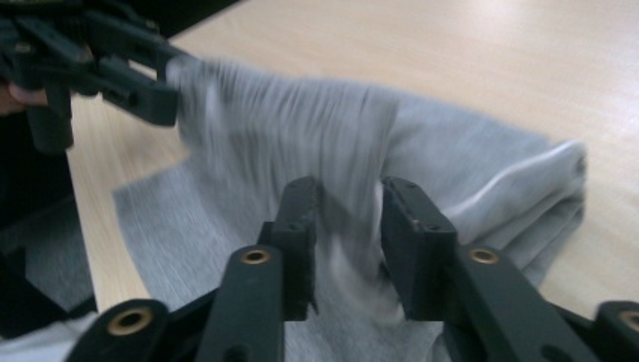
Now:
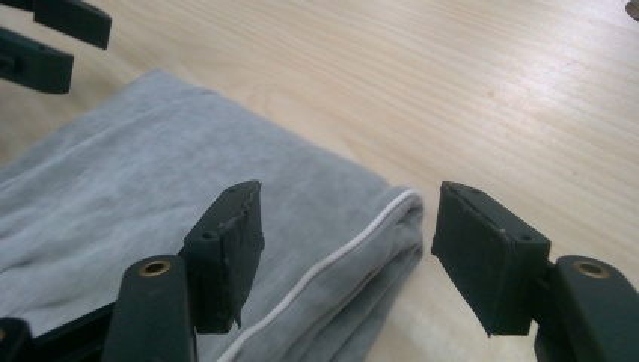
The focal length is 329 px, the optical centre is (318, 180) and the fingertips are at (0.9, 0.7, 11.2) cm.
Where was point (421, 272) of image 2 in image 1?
[579, 236]
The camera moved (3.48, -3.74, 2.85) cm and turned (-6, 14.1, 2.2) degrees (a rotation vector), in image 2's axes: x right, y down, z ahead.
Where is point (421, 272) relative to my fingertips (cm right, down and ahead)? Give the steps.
Same point in image 1: (579, 236)
Lens distortion: small
With the camera's turn undone = (579, 236) rotated by (6, -14.1, -2.2) degrees = (466, 188)
Shift in y = 188 - 272 = -84 px
Pixels from centre = 188 - 180 = 8 px
Depth = (focal length * move down - pixels from centre * move ahead) / shift = (329 * (-3.74) - 8 * 2.85) / (-84) = (-1230.46 - 22.8) / (-84) = -1253.26 / (-84) = 14.9 cm
Right of the camera = (x - centre x) * depth / focal length = (421 - 318) * 14.9 / 329 = 4.7 cm
Down from the camera = (y - centre y) * depth / focal length = (272 - 180) * 14.9 / 329 = 4.2 cm
From the fingertips = (right, down, depth) - fingertips = (4.7, 4.2, 14.9) - (0.9, 0.7, 11.2) = (3.8, 3.5, 3.7) cm
If I closed now, would that point be between the fingertips? no
